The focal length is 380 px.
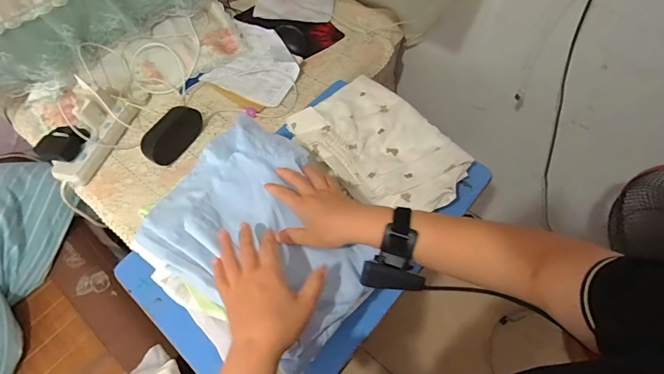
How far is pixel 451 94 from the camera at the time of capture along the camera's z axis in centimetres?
109.8

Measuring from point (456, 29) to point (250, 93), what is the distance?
523 mm

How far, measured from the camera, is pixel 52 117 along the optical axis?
82.9cm

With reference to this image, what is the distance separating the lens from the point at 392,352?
1.260 metres

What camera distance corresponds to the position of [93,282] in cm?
99.1

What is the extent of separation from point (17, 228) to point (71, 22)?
549 mm

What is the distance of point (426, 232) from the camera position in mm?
403

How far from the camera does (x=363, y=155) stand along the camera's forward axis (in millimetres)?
666

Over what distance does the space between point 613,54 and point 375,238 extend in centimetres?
73.5

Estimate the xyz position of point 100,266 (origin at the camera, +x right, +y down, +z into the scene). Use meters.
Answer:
(-0.644, 0.220, 1.047)

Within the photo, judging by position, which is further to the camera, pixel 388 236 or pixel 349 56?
pixel 349 56

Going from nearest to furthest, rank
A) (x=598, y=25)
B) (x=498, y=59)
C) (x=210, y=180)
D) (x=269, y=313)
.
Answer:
1. (x=269, y=313)
2. (x=210, y=180)
3. (x=598, y=25)
4. (x=498, y=59)

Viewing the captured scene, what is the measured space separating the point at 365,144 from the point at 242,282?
376 millimetres

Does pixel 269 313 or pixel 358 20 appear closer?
pixel 269 313

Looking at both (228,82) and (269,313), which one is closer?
(269,313)

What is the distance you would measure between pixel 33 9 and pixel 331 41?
0.634 m

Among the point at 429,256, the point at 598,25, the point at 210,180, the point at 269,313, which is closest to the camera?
the point at 269,313

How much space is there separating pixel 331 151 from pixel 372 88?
17.7cm

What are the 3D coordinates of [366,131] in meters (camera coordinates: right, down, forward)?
(0.063, -0.101, 0.689)

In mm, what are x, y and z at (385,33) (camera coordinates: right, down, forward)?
(135, -389, 954)

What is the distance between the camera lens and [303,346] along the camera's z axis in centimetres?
41.2

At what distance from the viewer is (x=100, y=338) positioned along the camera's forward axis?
0.932 m

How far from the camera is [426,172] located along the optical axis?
65.3 cm
